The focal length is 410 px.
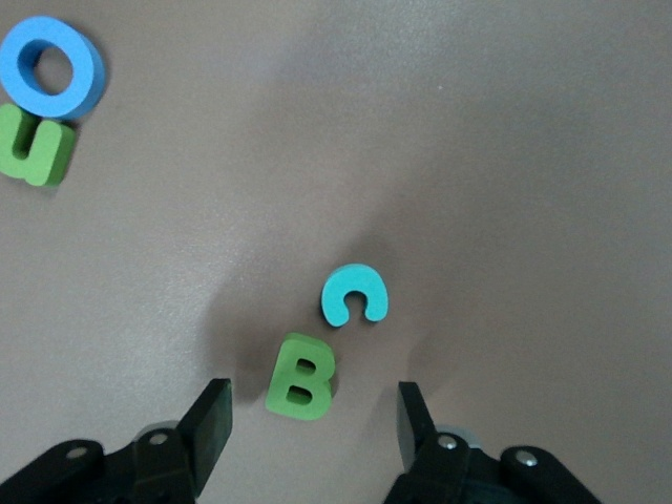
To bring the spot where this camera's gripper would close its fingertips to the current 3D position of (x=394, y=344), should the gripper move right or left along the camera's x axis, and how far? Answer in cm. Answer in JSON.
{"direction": "right", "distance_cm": 3.2}

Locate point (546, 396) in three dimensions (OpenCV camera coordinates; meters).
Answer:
(0.085, 0.057, 0.165)

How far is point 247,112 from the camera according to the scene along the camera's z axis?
149 mm

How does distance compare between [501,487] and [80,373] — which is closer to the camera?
[501,487]

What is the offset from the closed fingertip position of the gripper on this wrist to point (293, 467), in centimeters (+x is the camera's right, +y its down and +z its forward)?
(-0.9, 2.5, 0.3)

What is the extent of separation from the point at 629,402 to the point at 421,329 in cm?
9.3

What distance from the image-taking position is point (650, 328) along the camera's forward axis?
0.163m

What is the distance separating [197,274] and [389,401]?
0.299ft

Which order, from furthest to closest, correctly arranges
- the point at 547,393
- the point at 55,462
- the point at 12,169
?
the point at 547,393, the point at 12,169, the point at 55,462

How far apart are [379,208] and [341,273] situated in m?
0.029

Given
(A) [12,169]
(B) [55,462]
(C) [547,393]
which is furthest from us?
(C) [547,393]

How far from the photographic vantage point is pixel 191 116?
14.9 cm

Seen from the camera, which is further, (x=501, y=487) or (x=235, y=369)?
(x=235, y=369)

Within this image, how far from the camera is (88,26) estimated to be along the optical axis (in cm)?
14.4

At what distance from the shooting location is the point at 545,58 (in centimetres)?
14.9

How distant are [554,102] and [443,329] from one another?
0.095m

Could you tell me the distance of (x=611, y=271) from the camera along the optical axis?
0.159 metres

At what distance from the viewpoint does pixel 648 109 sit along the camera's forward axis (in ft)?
0.497

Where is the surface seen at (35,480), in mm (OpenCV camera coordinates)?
(-70, 52, 93)

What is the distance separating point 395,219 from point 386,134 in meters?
0.032

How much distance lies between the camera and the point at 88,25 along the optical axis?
0.472 ft

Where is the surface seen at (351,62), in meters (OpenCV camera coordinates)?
(0.004, -0.070, 0.147)

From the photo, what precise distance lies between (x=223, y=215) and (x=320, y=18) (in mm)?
80

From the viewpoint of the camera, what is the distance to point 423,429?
12.1 centimetres

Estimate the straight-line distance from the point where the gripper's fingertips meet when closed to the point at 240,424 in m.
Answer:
0.030

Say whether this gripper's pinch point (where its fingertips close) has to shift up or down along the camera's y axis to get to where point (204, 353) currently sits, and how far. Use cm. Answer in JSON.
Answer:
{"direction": "up", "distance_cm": 2.4}
